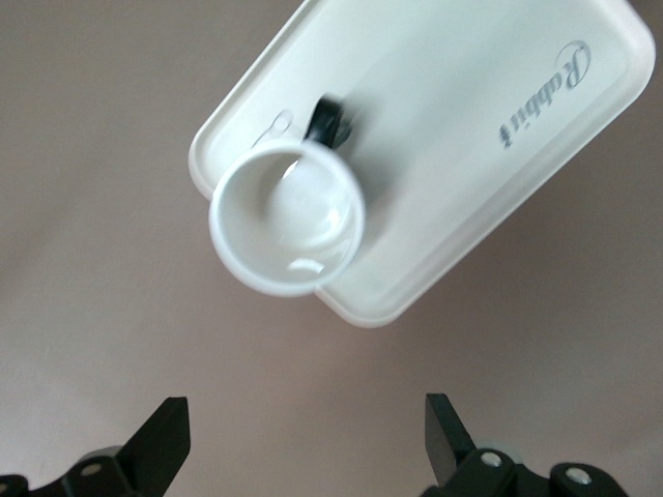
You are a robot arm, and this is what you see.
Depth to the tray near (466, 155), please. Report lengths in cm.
31.5 cm
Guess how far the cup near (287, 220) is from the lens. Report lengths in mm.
326 mm
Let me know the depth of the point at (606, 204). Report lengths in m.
0.324 m
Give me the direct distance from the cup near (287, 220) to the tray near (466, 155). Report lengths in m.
0.151 m
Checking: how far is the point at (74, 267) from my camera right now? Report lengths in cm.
35.7 cm
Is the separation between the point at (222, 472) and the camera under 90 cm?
yes
